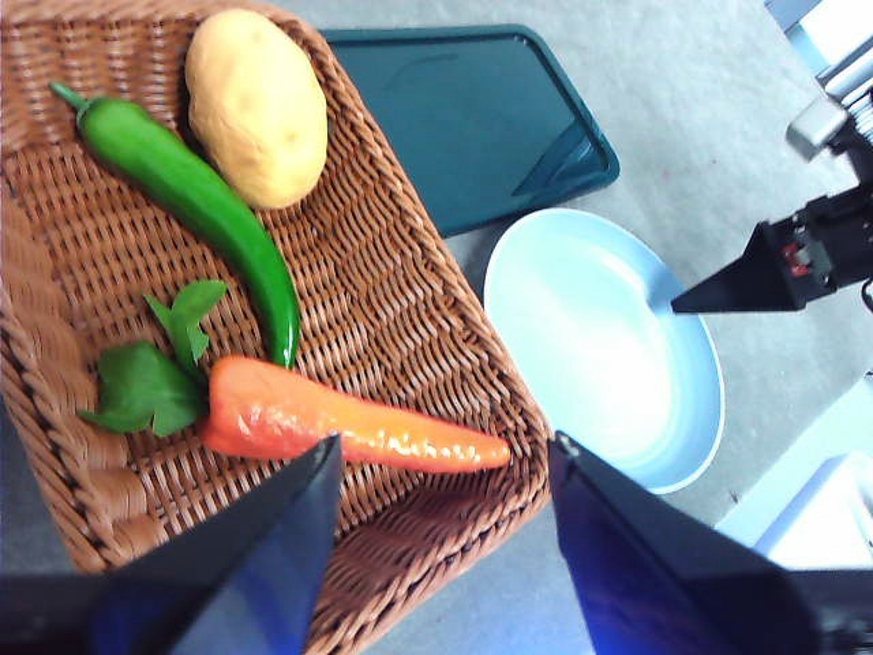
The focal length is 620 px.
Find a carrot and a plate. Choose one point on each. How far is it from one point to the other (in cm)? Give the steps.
Carrot: pixel (270, 412), depth ≈ 25.4 cm
Plate: pixel (622, 371), depth ≈ 43.2 cm
Offset across the image ≈ 19.5 cm
Depth offset = 43.2 - 25.4 = 17.8 cm
Distance = √(offset across the image² + depth offset²) = √(19.5² + 17.8²) = 26.4 cm
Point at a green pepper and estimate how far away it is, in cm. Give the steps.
Pixel: (119, 130)
Edge pixels: (98, 97), (299, 328)
Size in the image = √((299 - 98)² + (328 - 97)²) = 306 px
Actual size ≈ 13.8 cm
Depth = focal length · actual size / size in the image = 620 · 13.8 / 306 = 28.0 cm
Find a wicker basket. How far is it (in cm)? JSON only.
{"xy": [398, 333], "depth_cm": 32.6}
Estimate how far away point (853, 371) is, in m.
0.584
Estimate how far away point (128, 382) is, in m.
0.247
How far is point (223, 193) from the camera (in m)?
0.293
